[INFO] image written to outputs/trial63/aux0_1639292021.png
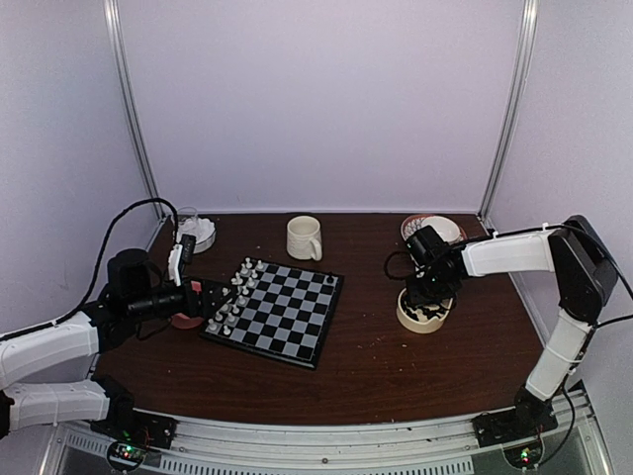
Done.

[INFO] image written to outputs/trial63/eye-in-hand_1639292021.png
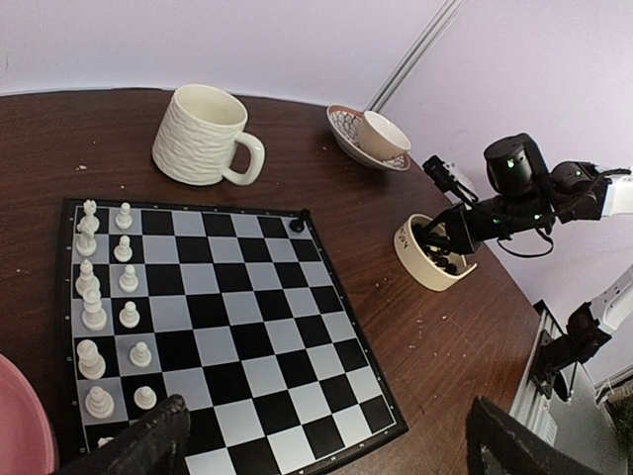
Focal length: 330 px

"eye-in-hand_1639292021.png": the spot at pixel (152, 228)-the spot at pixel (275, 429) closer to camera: the spot at pixel (275, 429)
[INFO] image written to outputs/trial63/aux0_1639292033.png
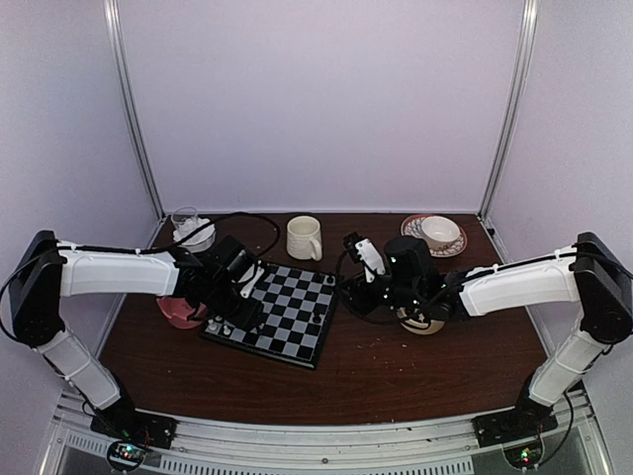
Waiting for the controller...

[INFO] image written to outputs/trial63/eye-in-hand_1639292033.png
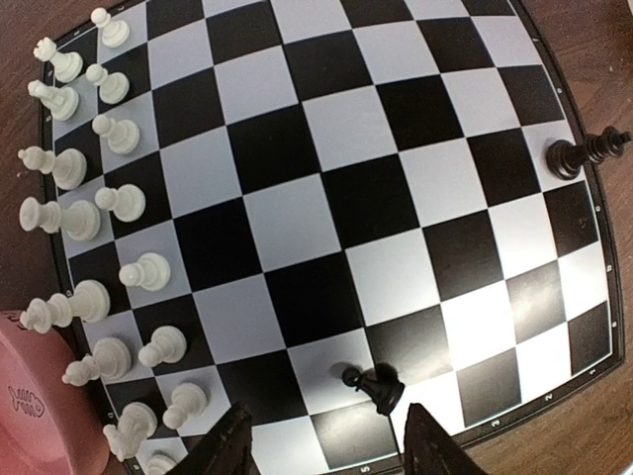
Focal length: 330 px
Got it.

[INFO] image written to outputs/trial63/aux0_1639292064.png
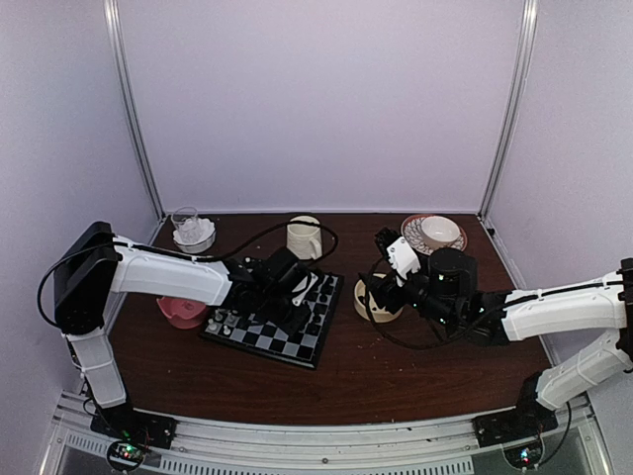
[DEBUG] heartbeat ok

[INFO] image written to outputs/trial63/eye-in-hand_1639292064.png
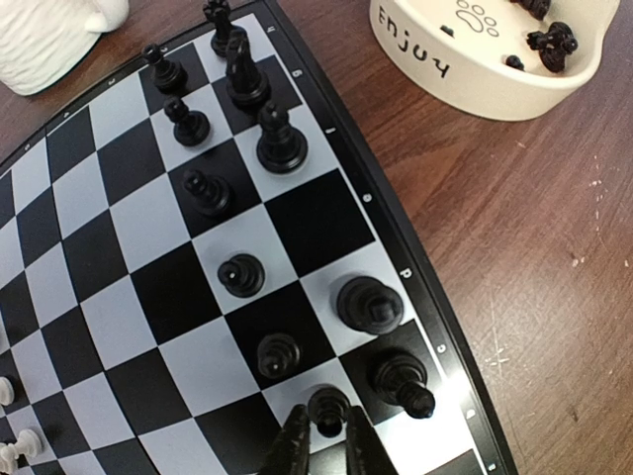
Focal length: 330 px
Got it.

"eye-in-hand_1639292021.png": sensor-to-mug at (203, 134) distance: 31.3 cm
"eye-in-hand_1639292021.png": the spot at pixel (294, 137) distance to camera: 56.3 cm
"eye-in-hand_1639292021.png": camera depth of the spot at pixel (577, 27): 51.2 cm
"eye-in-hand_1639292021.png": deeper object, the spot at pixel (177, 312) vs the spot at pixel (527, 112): the spot at pixel (527, 112)
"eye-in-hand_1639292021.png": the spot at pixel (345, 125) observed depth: 68.4 cm
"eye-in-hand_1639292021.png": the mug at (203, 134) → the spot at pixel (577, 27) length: 85.2 cm
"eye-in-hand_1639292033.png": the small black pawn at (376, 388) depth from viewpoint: 12.4 cm
